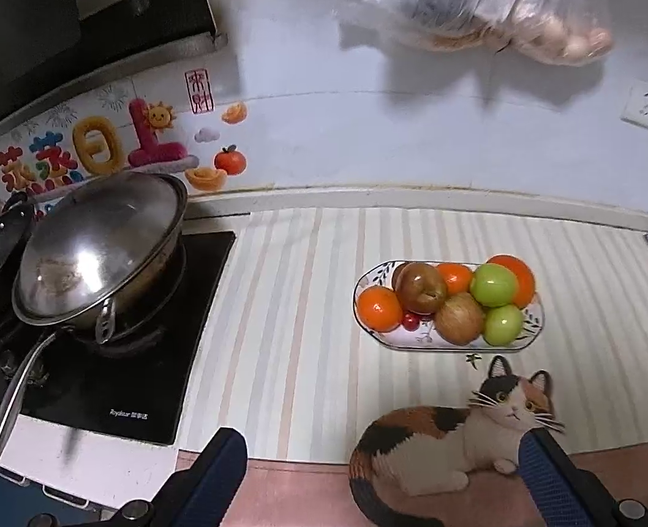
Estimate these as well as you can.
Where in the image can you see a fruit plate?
[533, 333]
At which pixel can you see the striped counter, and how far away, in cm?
[286, 339], 52.0 cm
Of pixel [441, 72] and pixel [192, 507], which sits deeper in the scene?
pixel [441, 72]
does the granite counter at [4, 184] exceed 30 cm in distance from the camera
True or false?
no granite counter in this image
